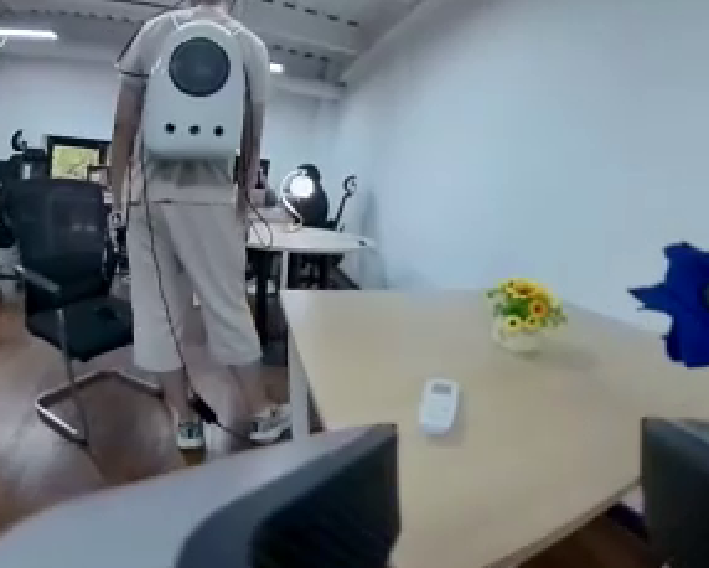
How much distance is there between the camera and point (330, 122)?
5112 millimetres

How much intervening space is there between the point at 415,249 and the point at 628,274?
1.625 meters

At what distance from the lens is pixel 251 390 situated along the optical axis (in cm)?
159.7

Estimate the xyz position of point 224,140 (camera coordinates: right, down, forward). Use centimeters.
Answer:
(-42.7, -43.5, 117.7)

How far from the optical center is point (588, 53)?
107.2 cm

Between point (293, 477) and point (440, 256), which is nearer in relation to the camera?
point (293, 477)

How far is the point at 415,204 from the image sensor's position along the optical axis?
252.3 centimetres

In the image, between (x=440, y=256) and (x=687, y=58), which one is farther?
(x=440, y=256)

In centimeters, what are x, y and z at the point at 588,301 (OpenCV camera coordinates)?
(81.2, 7.9, 114.2)

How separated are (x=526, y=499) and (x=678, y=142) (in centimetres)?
109.0

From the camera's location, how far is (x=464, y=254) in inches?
75.92

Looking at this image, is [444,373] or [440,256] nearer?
[444,373]

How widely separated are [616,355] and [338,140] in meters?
4.539

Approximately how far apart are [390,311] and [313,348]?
1.095ft

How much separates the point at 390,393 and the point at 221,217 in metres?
0.998

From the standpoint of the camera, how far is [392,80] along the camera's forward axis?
3051mm

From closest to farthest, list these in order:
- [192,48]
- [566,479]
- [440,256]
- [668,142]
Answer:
[566,479]
[668,142]
[192,48]
[440,256]

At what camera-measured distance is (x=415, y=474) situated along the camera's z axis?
0.423 meters

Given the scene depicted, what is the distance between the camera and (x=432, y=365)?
72.5 centimetres

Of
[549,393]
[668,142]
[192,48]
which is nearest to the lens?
[549,393]

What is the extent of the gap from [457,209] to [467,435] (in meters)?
1.685

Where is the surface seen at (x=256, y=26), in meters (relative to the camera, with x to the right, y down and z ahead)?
(-1.209, -2.631, 3.604)

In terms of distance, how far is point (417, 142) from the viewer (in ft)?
8.223
